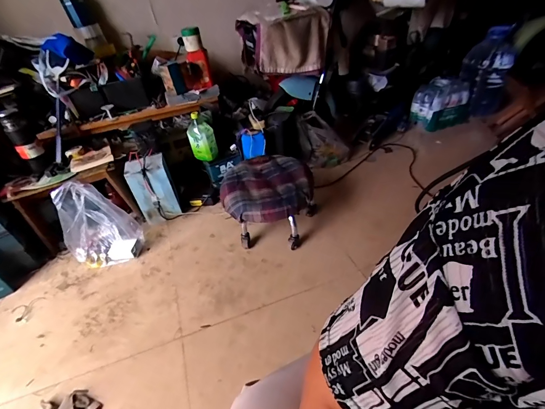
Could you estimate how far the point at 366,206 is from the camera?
1.32 m

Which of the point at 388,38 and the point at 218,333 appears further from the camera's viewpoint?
the point at 388,38

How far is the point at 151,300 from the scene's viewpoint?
3.347 ft

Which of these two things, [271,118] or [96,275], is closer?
[96,275]

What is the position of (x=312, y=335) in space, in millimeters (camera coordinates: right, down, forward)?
(115, 380, 874)

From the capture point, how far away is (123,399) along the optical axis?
0.78 meters

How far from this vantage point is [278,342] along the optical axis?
864mm

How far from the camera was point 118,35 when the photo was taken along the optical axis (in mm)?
1419

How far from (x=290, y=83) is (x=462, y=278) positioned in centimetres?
143.2

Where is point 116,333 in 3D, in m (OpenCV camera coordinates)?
(-0.482, 0.400, 0.937)

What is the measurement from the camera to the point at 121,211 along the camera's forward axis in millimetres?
1128

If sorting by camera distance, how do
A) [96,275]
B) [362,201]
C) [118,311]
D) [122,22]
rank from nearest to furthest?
[118,311]
[96,275]
[362,201]
[122,22]

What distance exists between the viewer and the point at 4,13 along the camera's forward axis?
52.89 inches

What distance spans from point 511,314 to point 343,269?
0.93 meters

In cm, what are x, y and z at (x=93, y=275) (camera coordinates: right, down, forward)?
(-67.2, 26.6, 113.7)

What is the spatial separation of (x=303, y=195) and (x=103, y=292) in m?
0.78

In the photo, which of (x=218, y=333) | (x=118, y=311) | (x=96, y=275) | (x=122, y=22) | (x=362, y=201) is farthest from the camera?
(x=122, y=22)

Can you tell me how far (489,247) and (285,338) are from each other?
0.82m

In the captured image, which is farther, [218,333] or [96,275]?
[96,275]

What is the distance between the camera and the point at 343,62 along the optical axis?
5.201 feet

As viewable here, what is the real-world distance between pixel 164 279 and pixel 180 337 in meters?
0.26

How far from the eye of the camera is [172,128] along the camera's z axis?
56.27 inches

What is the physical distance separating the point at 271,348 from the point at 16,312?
0.89m
